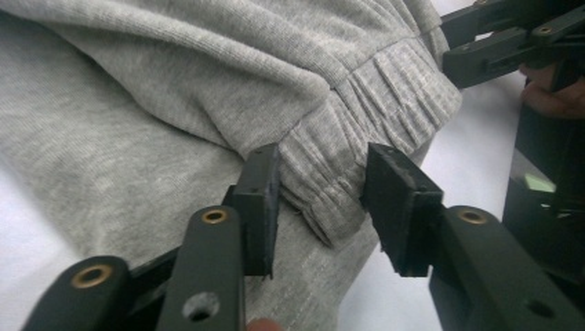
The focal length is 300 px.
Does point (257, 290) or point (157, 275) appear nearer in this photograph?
point (157, 275)

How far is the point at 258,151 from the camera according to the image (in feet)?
0.308

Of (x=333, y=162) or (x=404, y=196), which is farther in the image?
(x=333, y=162)

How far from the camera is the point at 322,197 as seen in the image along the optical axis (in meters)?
0.098

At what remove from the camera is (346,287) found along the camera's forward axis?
0.105m

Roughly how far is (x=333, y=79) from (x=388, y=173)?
1.46 inches

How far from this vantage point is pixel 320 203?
9.8 cm

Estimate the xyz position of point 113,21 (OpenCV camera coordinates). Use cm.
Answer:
(-5.5, -4.5, 9.2)

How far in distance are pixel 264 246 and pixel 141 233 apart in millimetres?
45

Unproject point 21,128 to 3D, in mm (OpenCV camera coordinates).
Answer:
(-83, -11, 91)

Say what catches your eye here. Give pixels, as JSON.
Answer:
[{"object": "gathered band", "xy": [324, 171]}]

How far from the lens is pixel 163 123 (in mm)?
112

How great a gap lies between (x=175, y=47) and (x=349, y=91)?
5.9 centimetres

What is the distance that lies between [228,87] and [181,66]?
1.8 cm

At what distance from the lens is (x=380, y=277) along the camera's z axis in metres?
0.123

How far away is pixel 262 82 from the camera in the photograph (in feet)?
0.312

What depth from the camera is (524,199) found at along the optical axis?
0.633 feet

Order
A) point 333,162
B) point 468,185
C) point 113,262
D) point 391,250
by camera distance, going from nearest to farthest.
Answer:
point 113,262 → point 391,250 → point 333,162 → point 468,185
